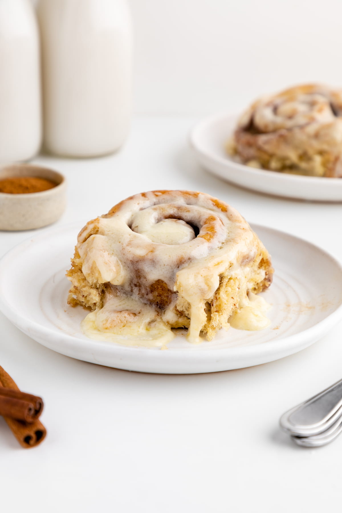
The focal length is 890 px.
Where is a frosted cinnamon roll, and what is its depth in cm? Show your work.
Location: (168, 269)
Endpoints: (67, 275), (270, 263)
Span in pixels = sqrt((270 - 67)**2 + (275 - 263)**2) = 203 px
Physical span ~ 10.0 cm
Depth = focal length * physical span / span in pixels = 890 * 10.0 / 203 = 43.8 cm
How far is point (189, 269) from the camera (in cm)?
42.3
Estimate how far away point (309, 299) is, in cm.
46.4
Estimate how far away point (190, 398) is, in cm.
39.5
